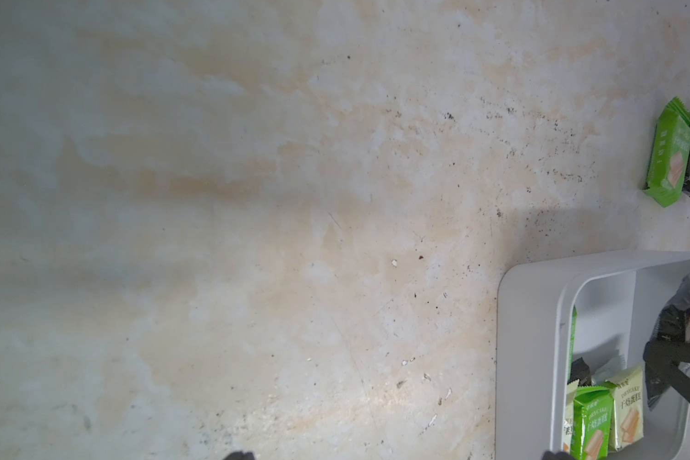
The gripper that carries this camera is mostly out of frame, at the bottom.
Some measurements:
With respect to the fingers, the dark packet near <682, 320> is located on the right.
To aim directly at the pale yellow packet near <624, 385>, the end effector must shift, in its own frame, down.
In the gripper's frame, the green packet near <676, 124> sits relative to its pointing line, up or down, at 8 centimeters up.
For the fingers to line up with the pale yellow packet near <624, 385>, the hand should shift 22 centimeters to the right.
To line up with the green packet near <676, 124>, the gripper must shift right.
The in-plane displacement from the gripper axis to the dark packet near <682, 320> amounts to 20 centimeters to the right and 3 centimeters down.
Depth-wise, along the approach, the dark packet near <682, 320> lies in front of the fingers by 11 centimeters.
